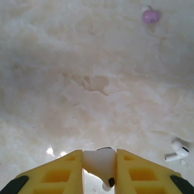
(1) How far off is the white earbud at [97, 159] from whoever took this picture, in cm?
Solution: 8.2 centimetres
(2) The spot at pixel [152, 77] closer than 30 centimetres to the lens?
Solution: yes
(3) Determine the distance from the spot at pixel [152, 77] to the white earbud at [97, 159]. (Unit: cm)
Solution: 16.8 centimetres
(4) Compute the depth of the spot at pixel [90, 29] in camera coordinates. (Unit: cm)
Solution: 24.4 centimetres
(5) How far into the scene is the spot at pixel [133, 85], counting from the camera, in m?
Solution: 0.226 metres
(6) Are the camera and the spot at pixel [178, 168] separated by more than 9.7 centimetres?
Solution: yes
